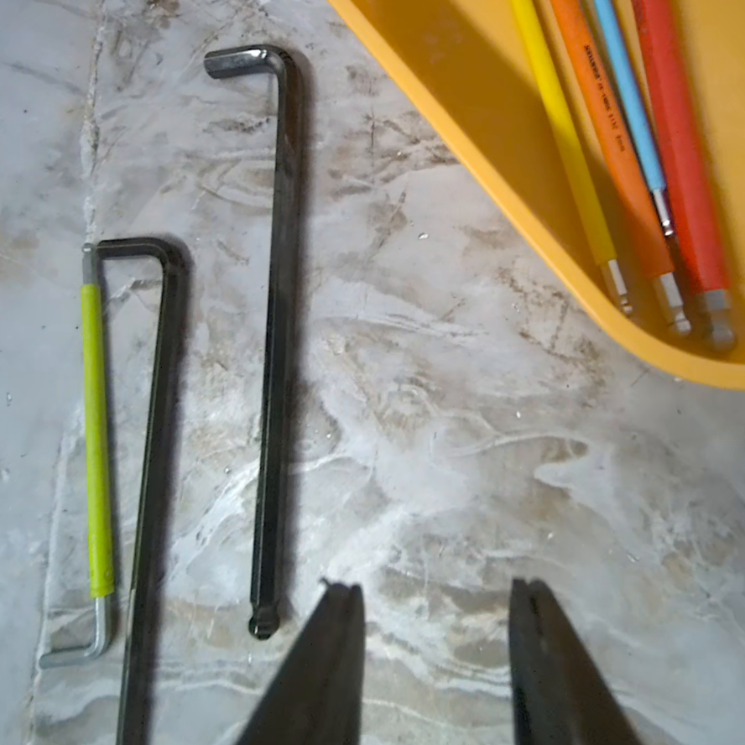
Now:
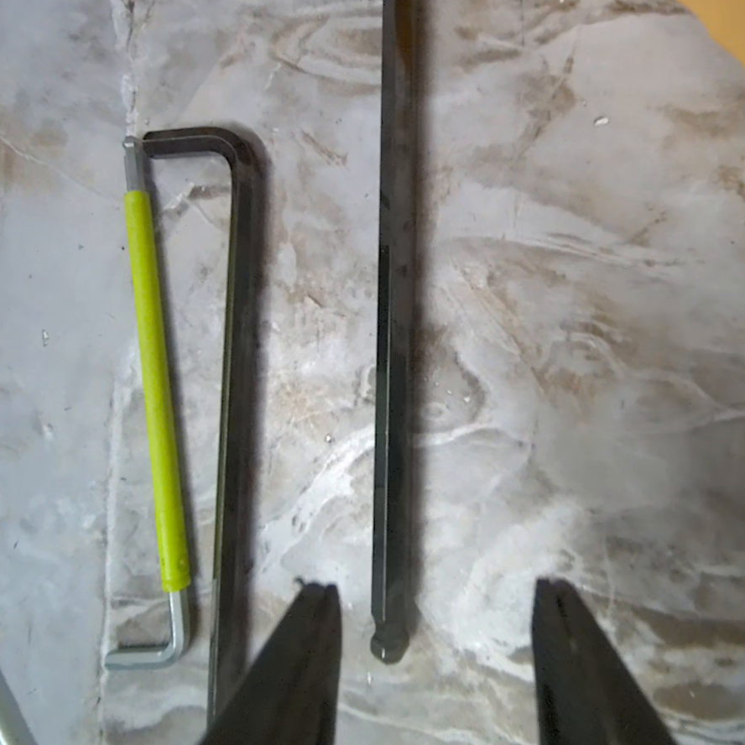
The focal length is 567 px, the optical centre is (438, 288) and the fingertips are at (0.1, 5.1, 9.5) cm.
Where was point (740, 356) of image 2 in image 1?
[512, 398]
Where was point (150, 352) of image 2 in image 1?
[93, 408]
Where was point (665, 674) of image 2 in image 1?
[463, 635]
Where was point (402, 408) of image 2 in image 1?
[281, 442]
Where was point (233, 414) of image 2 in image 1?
[155, 453]
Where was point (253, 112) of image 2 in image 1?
[183, 226]
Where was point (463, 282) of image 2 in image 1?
[328, 349]
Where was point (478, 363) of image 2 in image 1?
[337, 409]
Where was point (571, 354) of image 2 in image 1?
[401, 400]
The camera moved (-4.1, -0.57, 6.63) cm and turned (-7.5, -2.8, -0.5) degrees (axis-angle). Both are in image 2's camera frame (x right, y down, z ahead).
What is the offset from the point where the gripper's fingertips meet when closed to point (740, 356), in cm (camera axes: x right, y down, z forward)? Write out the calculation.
Same point in image 1: (512, 398)
Lens distortion: small
Without the rotation = (512, 398) rotated by (7.5, 2.8, 0.5) degrees = (538, 324)
Shift in x = 538 - 740 = -202 px
Pixels from centre = 538 - 438 = 100 px
Depth = (focal length * move right - pixels from centre * move ahead) / shift = (567 * (-4.1) - 100 * 6.63) / (-202) = (-2324.7 - 663) / (-202) = -2987.7 / (-202) = 14.8 cm
Right of the camera = (x - centre x) * depth / focal length = (740 - 438) * 14.8 / 567 = 7.9 cm
Down from the camera = (y - centre y) * depth / focal length = (356 - 288) * 14.8 / 567 = 1.8 cm
From the fingertips = (right, down, depth) - fingertips = (7.9, 1.8, 14.8) - (0.1, 5.1, 9.5) = (7.8, -3.3, 5.3) cm
Between the fingers? no
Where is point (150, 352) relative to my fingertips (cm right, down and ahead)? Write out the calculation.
Same point in image 1: (93, 408)
Lens distortion: small, but non-square pixels can throw off triangulation
Estimated depth ~ 18.5 cm
Right of the camera = (x - centre x) * depth / focal length = (150 - 438) * 18.5 / 567 = -9.4 cm
Down from the camera = (y - centre y) * depth / focal length = (352 - 288) * 18.5 / 567 = 2.1 cm
From the fingertips = (right, down, depth) - fingertips = (-9.4, 2.1, 18.5) - (0.1, 5.1, 9.5) = (-9.5, -3.0, 9.0) cm
Between the fingers? no
